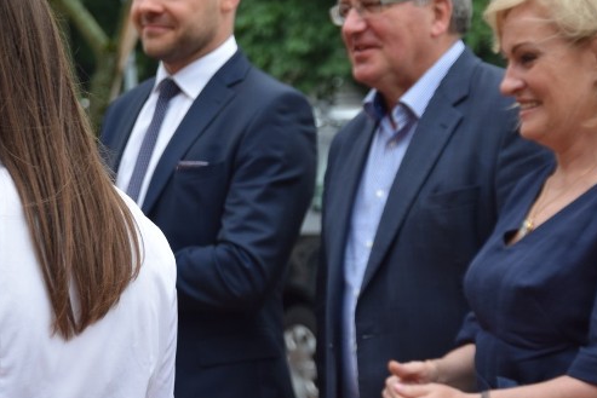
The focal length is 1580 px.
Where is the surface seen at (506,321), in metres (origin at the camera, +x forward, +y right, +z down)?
(3.11, 0.41, 0.24)

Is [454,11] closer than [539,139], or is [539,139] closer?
[539,139]

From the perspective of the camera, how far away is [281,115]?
406 centimetres

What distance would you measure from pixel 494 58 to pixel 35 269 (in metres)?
24.7

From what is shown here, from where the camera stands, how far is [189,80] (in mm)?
4134

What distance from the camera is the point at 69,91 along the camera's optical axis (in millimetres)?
2125

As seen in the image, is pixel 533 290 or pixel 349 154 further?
pixel 349 154

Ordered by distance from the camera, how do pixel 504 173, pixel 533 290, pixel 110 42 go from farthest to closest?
pixel 110 42 > pixel 504 173 > pixel 533 290

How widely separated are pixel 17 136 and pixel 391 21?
2.09 metres

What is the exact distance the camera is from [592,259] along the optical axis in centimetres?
302

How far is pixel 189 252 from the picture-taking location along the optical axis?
3844 mm

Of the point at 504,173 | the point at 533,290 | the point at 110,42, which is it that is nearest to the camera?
the point at 533,290

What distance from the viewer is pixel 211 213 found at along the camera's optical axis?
13.0 ft

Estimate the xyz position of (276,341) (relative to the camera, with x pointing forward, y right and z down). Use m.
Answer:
(4.11, -0.06, 0.37)

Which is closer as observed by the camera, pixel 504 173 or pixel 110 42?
pixel 504 173

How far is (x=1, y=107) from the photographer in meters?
2.02

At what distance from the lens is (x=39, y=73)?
2083mm

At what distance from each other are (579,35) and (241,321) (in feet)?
4.19

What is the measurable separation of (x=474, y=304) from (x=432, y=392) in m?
0.22

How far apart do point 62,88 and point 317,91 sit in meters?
23.5

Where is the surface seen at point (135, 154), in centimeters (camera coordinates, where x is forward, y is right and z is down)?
(413, -43, -12)

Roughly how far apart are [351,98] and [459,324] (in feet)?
142

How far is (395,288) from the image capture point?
3.75 m
